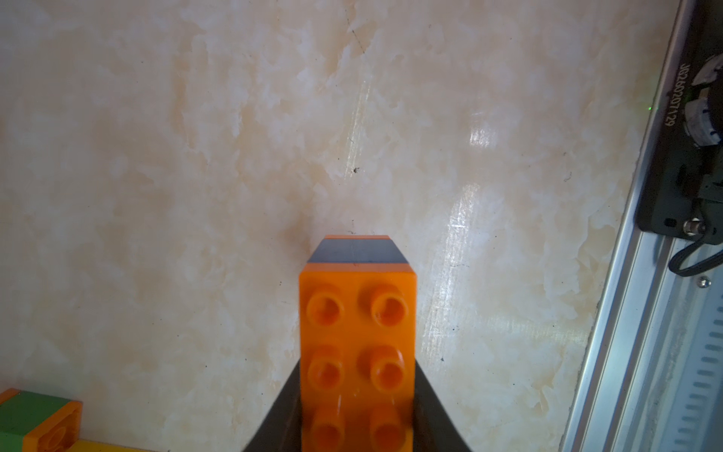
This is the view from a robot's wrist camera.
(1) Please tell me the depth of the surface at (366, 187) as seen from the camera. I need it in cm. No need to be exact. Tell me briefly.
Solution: Around 20 centimeters.
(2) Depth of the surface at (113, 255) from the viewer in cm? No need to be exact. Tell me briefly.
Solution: Roughly 20 centimeters from the viewpoint.
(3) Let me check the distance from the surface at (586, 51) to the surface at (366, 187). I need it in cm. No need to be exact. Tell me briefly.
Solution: Around 20 centimeters.
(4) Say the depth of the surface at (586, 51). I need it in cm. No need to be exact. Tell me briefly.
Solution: Maybe 20 centimeters.
